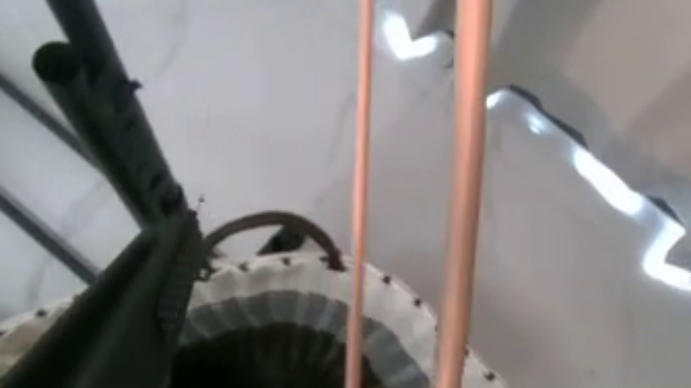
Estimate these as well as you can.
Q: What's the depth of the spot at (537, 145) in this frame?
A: 121.5 centimeters
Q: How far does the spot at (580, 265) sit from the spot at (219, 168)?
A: 64.6 centimeters
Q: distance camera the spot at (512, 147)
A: 121.3 centimeters
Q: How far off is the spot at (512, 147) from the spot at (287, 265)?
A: 69.6 centimeters
